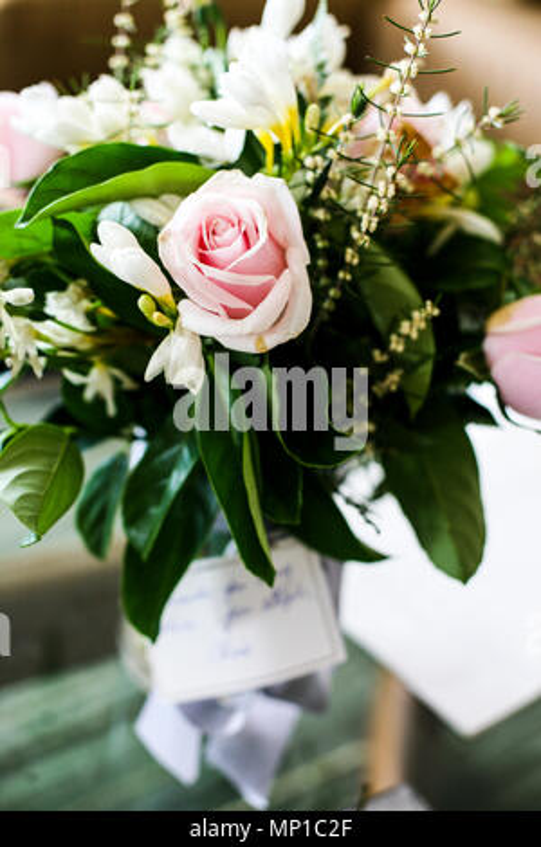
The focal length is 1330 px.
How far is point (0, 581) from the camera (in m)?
0.732
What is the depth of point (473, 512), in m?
0.547
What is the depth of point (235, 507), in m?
0.495
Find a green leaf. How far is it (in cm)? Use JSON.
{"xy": [229, 483], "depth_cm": 49.5}
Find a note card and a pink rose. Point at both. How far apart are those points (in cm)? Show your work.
Note card: pixel (246, 628), depth ≈ 60.9 cm
Pink rose: pixel (240, 262), depth ≈ 44.7 cm
Difference across the image ≈ 14.8 cm
Depth difference = 60.9 - 44.7 = 16.2 cm
Total distance = sqrt(difference across the image^2 + depth difference^2) = sqrt(14.8^2 + 16.2^2) = 21.9 cm
